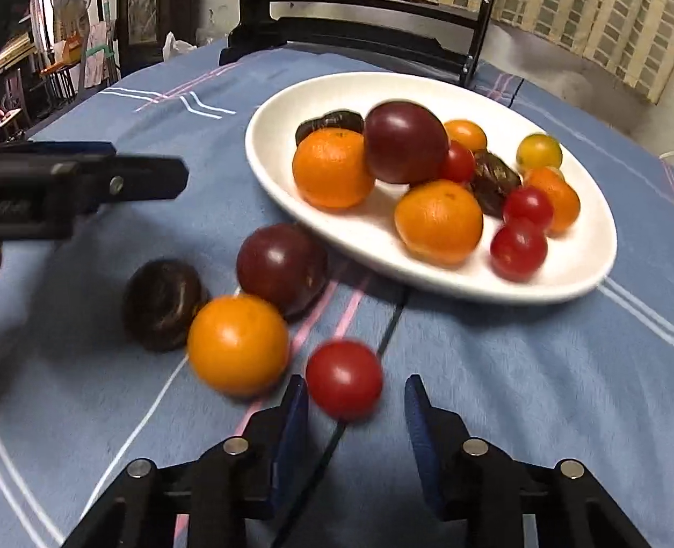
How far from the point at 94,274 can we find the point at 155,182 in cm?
8.8

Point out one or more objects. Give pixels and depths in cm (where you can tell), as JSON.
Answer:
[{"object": "thin black cable", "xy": [386, 332]}, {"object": "red tomato", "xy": [345, 377], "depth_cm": 10.5}, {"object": "dark wrinkled fruit", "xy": [161, 303], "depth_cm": 12.2}, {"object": "black wooden stand", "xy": [355, 37], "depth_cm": 36.6}, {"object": "white oval plate", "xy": [269, 149]}, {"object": "plum", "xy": [279, 268], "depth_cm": 12.2}]

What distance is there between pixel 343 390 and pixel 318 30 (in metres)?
0.478

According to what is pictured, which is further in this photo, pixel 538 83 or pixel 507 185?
pixel 538 83

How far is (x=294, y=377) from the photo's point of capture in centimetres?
11.1

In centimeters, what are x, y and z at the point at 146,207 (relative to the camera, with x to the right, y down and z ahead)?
(-12.3, -4.5, 18.5)

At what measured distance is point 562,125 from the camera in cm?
34.7

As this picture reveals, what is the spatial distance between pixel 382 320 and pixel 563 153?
223 mm

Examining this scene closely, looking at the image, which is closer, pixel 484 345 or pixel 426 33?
pixel 484 345

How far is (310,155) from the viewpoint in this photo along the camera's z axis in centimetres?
15.5

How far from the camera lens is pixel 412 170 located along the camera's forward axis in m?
0.134

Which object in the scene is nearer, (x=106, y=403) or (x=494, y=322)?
(x=106, y=403)

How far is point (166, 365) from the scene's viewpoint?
124 millimetres

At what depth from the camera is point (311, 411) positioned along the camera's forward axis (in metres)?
0.118

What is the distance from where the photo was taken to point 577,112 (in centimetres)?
40.3

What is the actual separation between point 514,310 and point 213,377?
14.0cm

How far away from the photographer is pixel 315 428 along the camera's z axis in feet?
0.373

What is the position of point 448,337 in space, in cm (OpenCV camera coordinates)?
(4.9, 2.8, 13.7)
